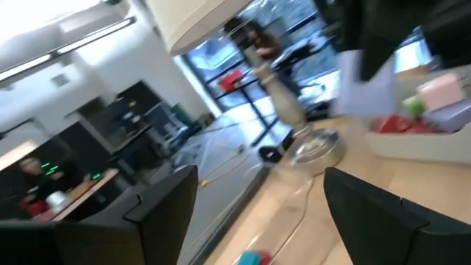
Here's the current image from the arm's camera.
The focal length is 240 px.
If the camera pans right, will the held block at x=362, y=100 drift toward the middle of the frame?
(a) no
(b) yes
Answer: (b)
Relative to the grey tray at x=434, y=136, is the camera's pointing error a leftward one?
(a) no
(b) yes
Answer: (b)
